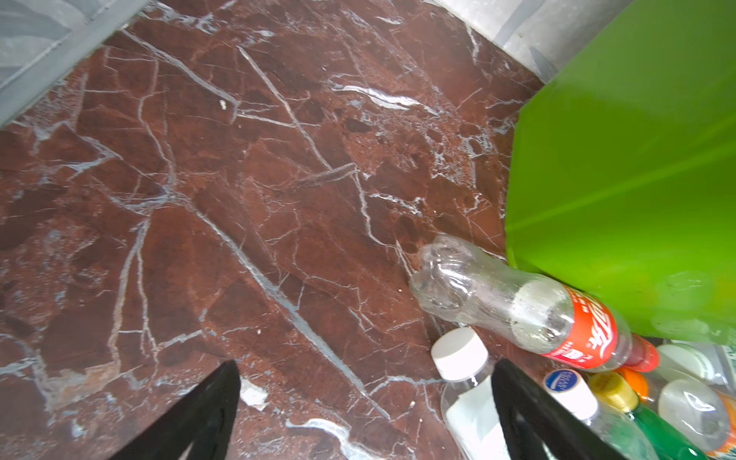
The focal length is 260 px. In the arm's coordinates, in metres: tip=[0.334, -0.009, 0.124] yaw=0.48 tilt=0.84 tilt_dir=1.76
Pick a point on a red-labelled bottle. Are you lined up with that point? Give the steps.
Red-labelled bottle: at (517, 307)
Spot straight below the gripper: (318, 349)
Offset right in the picture ~ 0.146 m
Offset up in the picture ~ 0.028 m
Picture right, in the arm's axes = (cos(yaw), sin(yaw)) = (cos(0.48), sin(0.48)) = (0.887, 0.462)
Picture up, in the arm's axes = (-sin(yaw), cos(yaw)) = (-0.462, 0.887)
Move = offset right * picture right + offset up * picture up = 0.146 * (0.887, 0.462) + 0.028 * (-0.462, 0.887) = (0.117, 0.092) m
Goal = tip + move = (0.334, -0.009) + (0.117, 0.092) = (0.451, 0.083) m
Distance to move = sqrt(0.117**2 + 0.092**2) = 0.149 m
Lined up (within 0.02 m)? 0.149 >= 0.02, so no
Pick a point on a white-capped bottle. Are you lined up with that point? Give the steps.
White-capped bottle: at (462, 354)
Spot straight below the gripper: (318, 349)
Offset right in the picture ~ 0.100 m
Offset up in the picture ~ -0.003 m
Picture right, in the arm's axes = (cos(yaw), sin(yaw)) = (cos(0.48), sin(0.48)) = (0.887, 0.462)
Picture up, in the arm's axes = (-sin(yaw), cos(yaw)) = (-0.462, 0.887)
Move = offset right * picture right + offset up * picture up = 0.100 * (0.887, 0.462) + (-0.003) * (-0.462, 0.887) = (0.090, 0.044) m
Goal = tip + move = (0.334, -0.009) + (0.090, 0.044) = (0.424, 0.035) m
Distance to move = sqrt(0.090**2 + 0.044**2) = 0.100 m
Lined up (within 0.02 m)? 0.100 >= 0.02, so no
